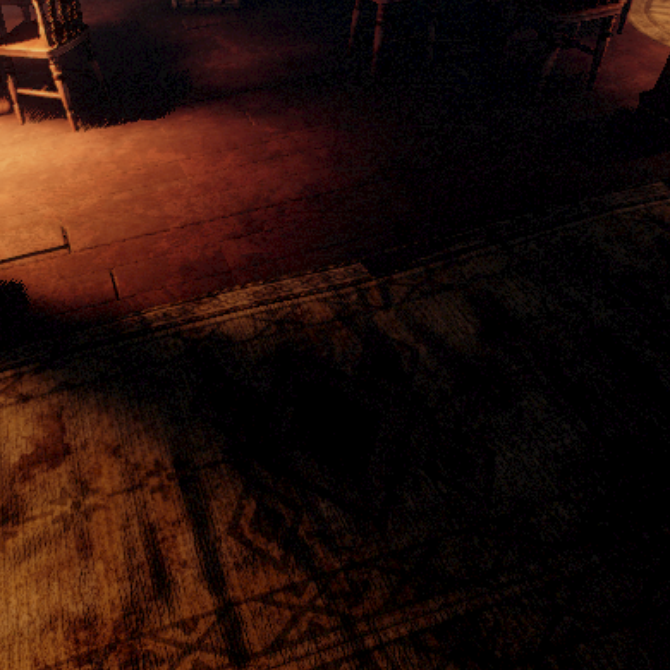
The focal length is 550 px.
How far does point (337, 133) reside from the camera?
13.0 ft

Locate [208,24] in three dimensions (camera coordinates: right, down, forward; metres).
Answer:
(-1.23, -2.85, 5.40)

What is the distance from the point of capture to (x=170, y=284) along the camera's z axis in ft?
9.14

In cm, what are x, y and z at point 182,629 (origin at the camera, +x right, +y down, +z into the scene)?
(-47, 92, 156)

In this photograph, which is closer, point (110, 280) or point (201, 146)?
point (110, 280)

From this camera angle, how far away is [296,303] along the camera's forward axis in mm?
2679

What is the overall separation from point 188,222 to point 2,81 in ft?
8.12

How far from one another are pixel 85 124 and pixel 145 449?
9.87 ft

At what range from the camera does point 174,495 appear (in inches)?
74.3

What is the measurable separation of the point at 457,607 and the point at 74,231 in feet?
9.04

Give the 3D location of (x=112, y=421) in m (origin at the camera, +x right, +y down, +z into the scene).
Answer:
(-0.91, 0.35, 2.10)

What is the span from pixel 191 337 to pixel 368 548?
4.07ft

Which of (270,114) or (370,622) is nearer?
(370,622)

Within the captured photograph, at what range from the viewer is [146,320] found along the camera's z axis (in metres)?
2.54

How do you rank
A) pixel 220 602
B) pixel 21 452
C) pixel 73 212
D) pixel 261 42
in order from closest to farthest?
pixel 220 602
pixel 21 452
pixel 73 212
pixel 261 42

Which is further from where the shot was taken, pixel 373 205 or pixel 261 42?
pixel 261 42

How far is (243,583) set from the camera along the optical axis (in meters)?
1.68

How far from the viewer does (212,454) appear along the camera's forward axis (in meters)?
2.03

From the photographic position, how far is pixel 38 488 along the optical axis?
1.86 metres

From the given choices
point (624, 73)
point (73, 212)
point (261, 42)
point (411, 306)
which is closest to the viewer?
point (411, 306)

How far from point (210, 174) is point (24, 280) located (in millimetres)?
1361

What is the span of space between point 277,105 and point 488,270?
7.38 feet

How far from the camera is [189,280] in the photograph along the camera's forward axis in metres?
2.81
